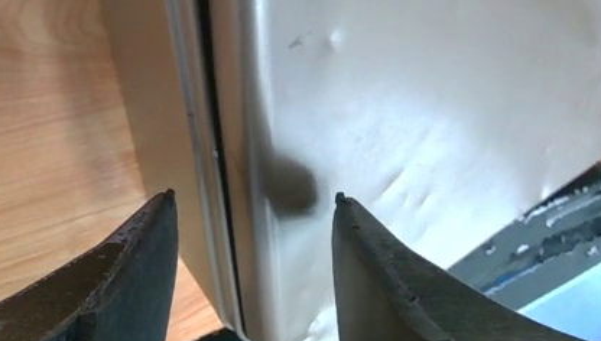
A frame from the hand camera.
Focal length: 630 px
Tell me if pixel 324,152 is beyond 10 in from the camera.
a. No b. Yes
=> a
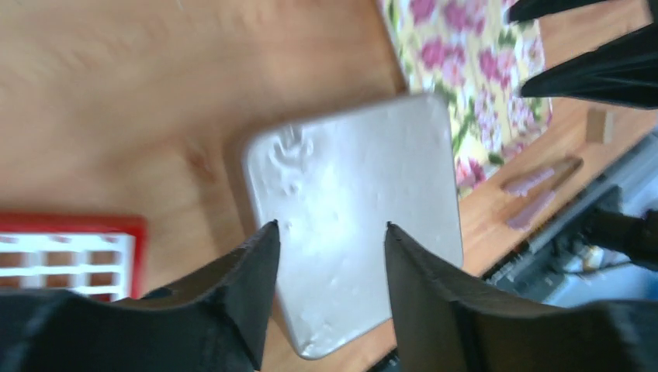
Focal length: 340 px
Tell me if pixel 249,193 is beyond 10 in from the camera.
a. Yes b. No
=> b
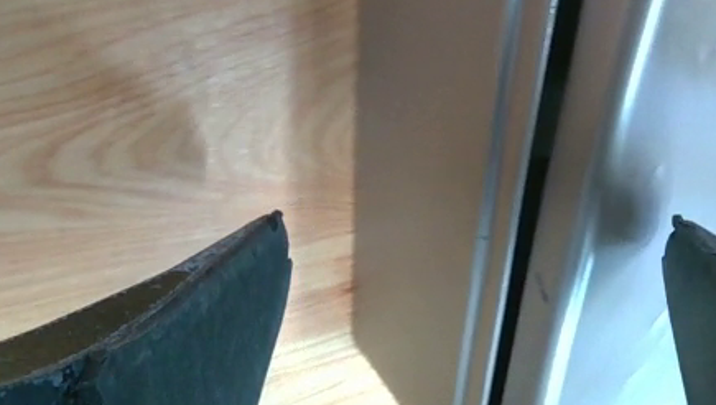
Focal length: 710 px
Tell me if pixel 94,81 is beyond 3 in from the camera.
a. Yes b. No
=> a
